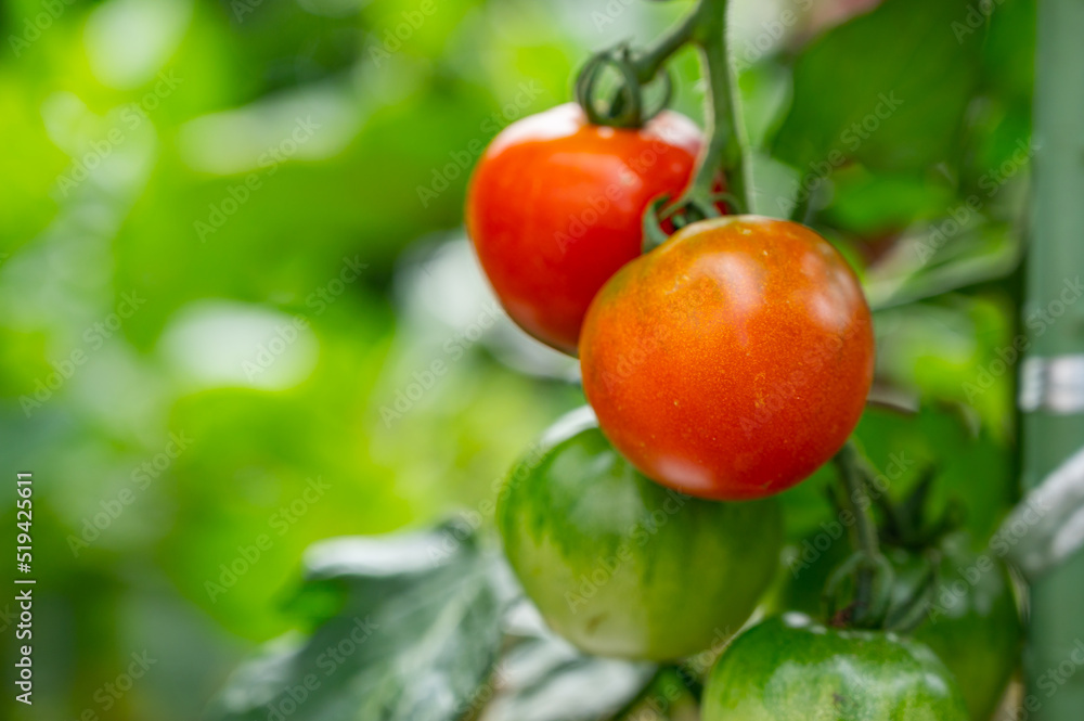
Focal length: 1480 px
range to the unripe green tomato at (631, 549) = 22.6 centimeters
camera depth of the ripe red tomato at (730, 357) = 19.5 centimeters
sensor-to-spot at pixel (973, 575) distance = 23.9 centimeters
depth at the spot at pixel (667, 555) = 22.6 centimeters
